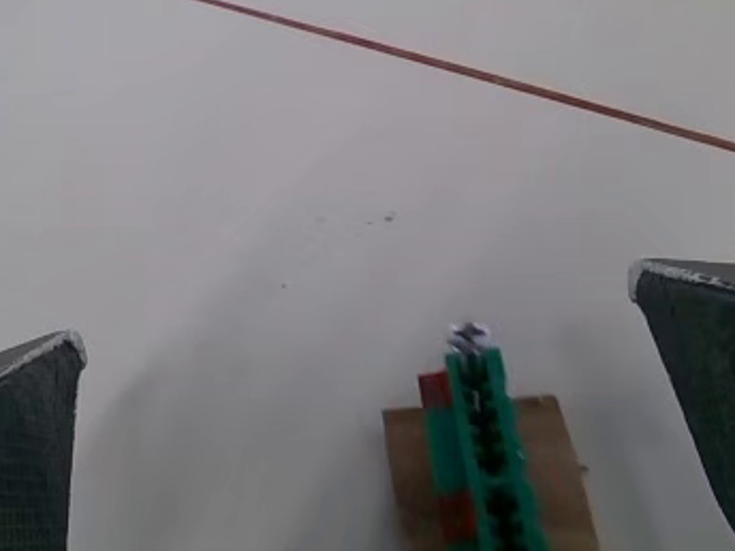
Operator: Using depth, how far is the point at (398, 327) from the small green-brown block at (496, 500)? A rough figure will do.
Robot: 4 centimeters
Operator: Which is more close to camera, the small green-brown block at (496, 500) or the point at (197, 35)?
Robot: the small green-brown block at (496, 500)
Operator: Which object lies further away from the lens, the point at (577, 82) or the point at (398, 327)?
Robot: the point at (577, 82)
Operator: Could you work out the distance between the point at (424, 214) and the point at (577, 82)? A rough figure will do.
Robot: 5 centimeters
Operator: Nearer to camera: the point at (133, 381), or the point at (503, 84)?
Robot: the point at (133, 381)
